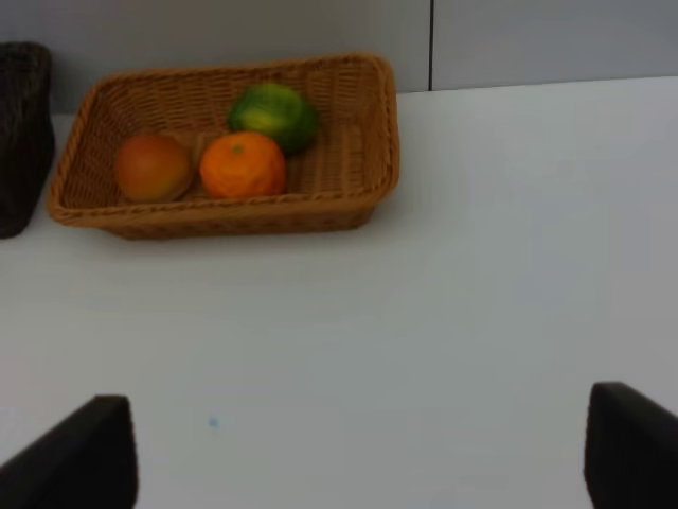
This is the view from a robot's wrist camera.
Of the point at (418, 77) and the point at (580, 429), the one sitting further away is the point at (418, 77).
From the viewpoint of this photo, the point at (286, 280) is 537 millimeters away.
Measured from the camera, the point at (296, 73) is 609 millimeters away.
